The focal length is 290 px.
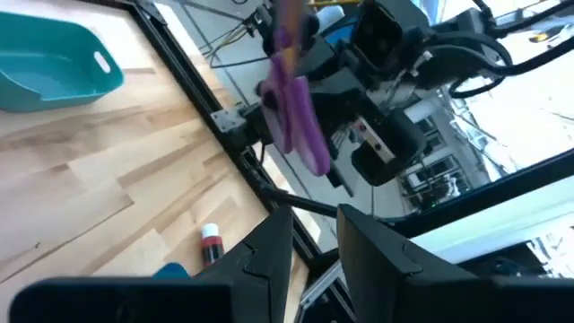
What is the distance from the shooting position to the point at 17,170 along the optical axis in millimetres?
317

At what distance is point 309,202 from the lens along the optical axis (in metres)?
0.660

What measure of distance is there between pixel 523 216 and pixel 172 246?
13.312 feet

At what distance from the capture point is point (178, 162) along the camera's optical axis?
0.526 meters

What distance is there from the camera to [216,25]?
3263mm

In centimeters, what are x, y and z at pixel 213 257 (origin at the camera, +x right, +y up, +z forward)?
(-11.9, -14.6, 45.2)

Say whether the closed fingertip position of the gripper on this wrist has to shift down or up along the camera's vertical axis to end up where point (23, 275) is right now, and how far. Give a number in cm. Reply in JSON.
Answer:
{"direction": "down", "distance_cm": 8.9}

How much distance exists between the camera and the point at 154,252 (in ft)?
1.325

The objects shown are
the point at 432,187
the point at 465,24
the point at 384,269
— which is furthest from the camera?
the point at 432,187

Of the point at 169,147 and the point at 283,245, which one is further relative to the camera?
the point at 169,147

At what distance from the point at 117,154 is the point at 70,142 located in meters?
0.063

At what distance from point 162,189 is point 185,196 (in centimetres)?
4.3

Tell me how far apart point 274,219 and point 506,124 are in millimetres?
4567

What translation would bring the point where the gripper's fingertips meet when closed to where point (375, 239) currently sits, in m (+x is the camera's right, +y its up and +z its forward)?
(0.012, 0.000, -0.034)

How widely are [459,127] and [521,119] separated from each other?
675mm

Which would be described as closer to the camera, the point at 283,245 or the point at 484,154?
the point at 283,245

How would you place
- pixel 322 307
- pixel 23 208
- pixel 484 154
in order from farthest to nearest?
pixel 484 154
pixel 322 307
pixel 23 208

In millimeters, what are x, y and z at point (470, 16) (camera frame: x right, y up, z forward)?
(157, 128, 249)

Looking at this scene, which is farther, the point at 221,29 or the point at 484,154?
the point at 484,154

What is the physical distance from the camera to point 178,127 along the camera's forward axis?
1.881 feet

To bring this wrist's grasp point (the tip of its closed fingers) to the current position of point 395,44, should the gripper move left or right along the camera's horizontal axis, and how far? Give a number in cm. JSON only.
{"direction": "right", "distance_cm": 7.3}

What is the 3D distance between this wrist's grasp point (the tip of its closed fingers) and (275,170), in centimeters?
69.9

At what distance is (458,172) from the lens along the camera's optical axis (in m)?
3.998

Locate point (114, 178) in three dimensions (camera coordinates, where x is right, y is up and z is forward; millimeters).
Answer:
(-247, -20, 407)

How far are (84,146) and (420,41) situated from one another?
42.2 cm

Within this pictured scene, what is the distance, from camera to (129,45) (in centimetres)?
57.2

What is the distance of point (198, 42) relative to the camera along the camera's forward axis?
2702mm
